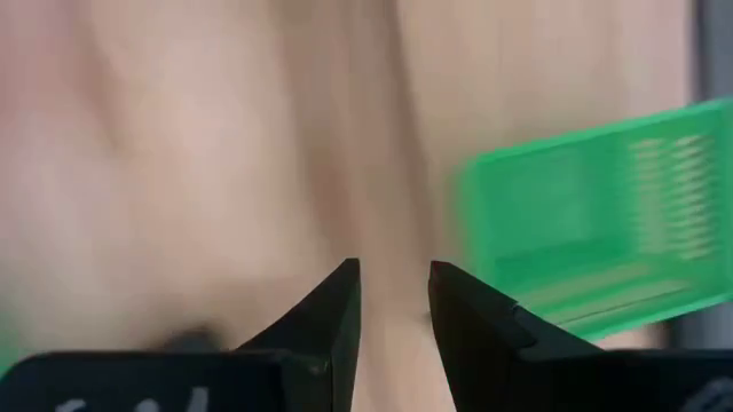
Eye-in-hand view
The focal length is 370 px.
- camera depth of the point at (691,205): 23.0 centimeters
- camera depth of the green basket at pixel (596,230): 26.7 centimeters
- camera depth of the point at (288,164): 27.1 centimeters
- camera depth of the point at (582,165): 25.7 centimeters
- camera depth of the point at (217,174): 26.6 centimeters
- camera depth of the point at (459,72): 23.4 centimeters
